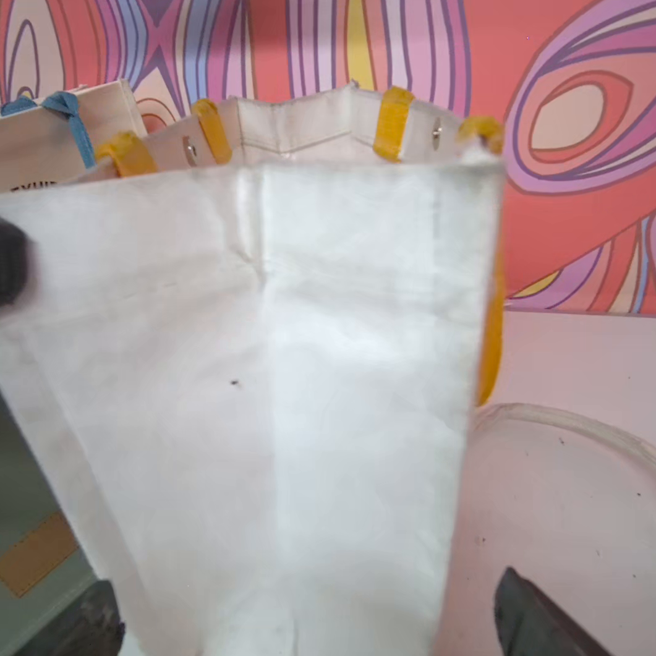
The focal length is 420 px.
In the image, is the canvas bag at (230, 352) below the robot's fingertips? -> no
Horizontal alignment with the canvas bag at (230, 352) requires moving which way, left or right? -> left
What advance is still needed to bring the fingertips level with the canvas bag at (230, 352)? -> 2 inches
